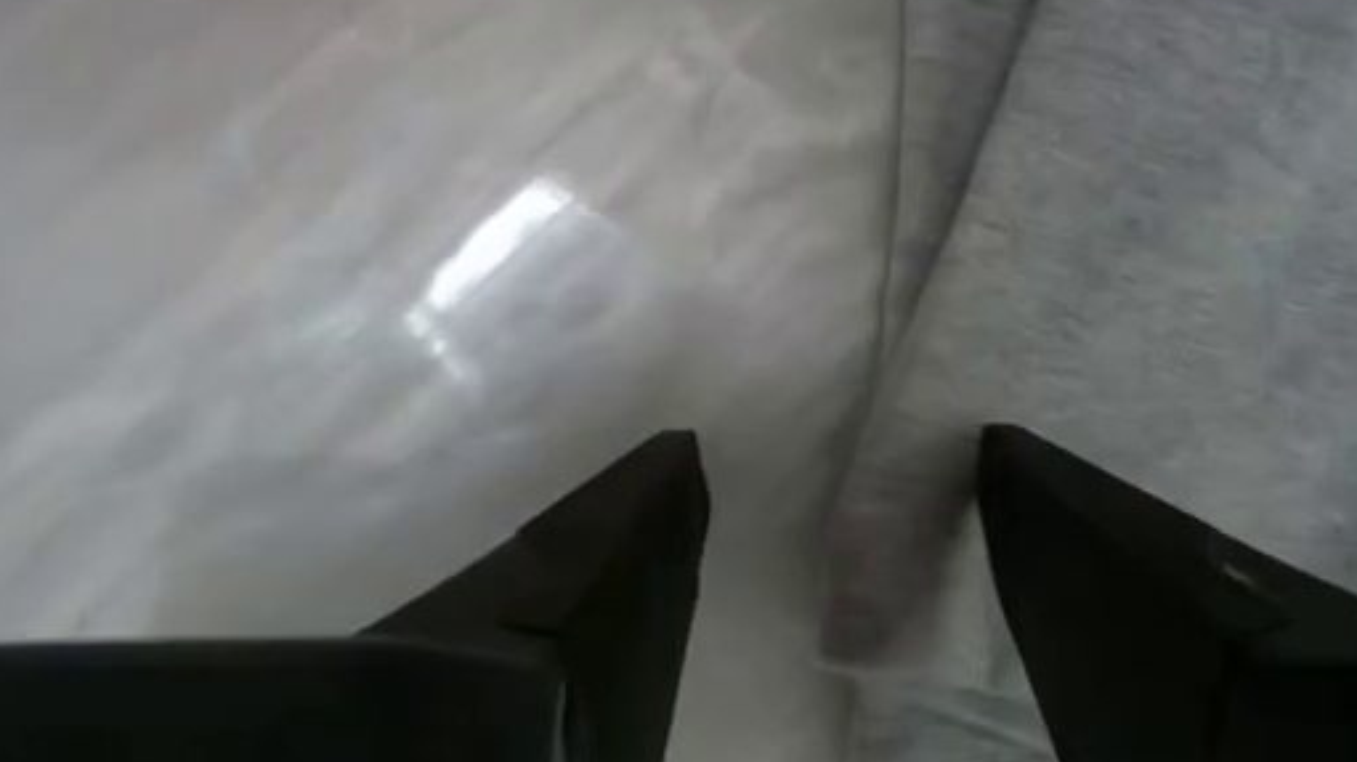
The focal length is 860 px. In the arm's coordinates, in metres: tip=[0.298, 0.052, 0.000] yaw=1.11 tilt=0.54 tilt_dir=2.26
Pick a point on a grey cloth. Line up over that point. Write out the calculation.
Grey cloth: pixel (1260, 288)
Where the gripper would land: (818, 467)
Gap right in the image ≈ 0.071 m
Gap up in the image ≈ 0.026 m
Image right, in the arm's axes = (cos(yaw), sin(yaw)) = (cos(1.11), sin(1.11)) = (0.445, 0.896)
Image up, in the arm's axes = (-sin(yaw), cos(yaw)) = (-0.896, 0.445)
Move = gap right × image right + gap up × image up = 0.071 × (0.445, 0.896) + 0.026 × (-0.896, 0.445) = (0.008, 0.075) m
Goal = tip + move = (0.298, 0.052) + (0.008, 0.075) = (0.306, 0.127) m
Length of the move = √(0.008² + 0.075²) = 0.075 m
Already lined up (within 0.02 m)? 0.075 ≥ 0.02, so no
